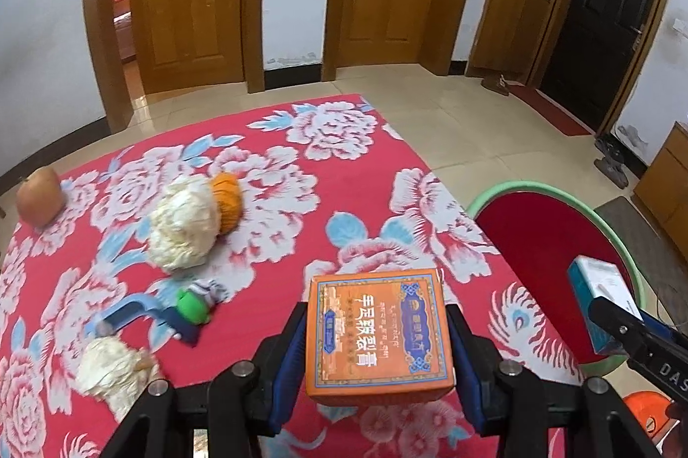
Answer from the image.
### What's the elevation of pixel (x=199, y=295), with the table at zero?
About 1.9 centimeters.

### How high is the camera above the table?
About 18.6 centimeters.

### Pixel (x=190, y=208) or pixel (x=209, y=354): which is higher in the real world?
Pixel (x=190, y=208).

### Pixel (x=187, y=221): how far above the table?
About 4.9 centimeters.

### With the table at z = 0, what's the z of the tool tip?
About 6.6 centimeters.

